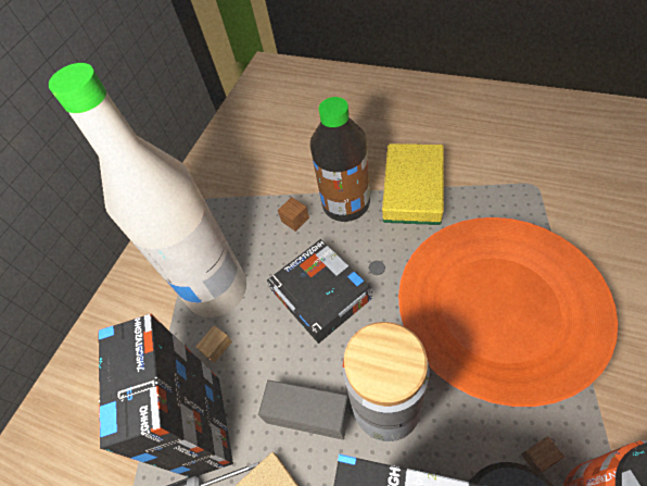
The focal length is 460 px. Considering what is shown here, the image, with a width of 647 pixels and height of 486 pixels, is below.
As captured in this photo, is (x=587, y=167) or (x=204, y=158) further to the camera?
(x=204, y=158)

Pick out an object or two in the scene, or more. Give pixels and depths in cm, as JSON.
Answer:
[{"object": "sponge", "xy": [414, 185], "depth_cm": 56.1}, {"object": "block", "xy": [543, 455], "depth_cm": 39.9}, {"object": "bottle", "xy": [340, 162], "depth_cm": 48.8}, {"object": "box", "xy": [160, 400], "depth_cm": 31.4}]

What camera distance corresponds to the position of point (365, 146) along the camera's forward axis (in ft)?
1.631

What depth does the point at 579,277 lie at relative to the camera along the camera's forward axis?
48.7cm

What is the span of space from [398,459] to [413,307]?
14.7 centimetres

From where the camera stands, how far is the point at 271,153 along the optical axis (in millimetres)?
658

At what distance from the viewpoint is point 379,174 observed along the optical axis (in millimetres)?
613

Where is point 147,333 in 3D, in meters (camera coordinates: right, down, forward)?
(-0.130, 0.066, 0.340)

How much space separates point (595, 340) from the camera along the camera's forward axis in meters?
0.450

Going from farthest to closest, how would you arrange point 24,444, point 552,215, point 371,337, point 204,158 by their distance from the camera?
point 204,158 → point 552,215 → point 24,444 → point 371,337

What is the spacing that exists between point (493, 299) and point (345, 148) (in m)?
0.224

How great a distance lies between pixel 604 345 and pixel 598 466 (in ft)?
0.467

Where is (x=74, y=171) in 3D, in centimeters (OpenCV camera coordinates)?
(-37.0, -10.7, 67.9)

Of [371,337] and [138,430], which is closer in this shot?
[138,430]

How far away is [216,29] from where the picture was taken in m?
2.333

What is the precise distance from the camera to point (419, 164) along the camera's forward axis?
1.896ft

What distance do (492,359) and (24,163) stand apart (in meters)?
0.618

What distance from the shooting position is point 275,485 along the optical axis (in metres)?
0.410
